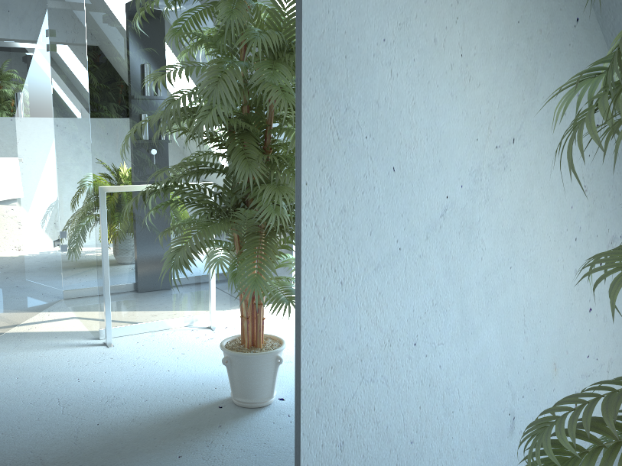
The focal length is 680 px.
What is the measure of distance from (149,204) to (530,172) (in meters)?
1.21

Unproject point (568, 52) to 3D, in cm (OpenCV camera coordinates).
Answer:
(81, -57, 212)

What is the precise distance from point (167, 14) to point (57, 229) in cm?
52

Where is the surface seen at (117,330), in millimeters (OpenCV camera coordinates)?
(-435, 219, 1534)

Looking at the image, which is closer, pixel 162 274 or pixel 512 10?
pixel 162 274

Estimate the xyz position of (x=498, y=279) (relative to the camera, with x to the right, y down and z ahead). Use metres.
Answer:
(0.59, 0.14, 2.11)

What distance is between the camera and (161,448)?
5.35 ft

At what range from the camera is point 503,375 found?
2183 millimetres

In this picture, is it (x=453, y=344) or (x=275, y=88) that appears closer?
(x=275, y=88)

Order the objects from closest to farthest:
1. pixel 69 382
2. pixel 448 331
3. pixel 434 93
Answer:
pixel 69 382, pixel 434 93, pixel 448 331

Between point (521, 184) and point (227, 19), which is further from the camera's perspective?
point (521, 184)

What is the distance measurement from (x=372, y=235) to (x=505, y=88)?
24.6 inches

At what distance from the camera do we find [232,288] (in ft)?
5.46

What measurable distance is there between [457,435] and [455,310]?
0.41 metres

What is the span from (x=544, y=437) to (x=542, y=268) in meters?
1.28

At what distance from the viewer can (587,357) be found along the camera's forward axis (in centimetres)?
240

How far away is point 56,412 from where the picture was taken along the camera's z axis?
4.89 ft

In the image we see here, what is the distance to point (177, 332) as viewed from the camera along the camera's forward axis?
1.61m

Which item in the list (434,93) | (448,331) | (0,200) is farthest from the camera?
(448,331)

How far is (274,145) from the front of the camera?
5.47 feet

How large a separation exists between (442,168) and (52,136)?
105 cm

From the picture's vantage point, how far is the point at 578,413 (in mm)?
1011

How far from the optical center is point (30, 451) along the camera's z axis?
4.84 ft
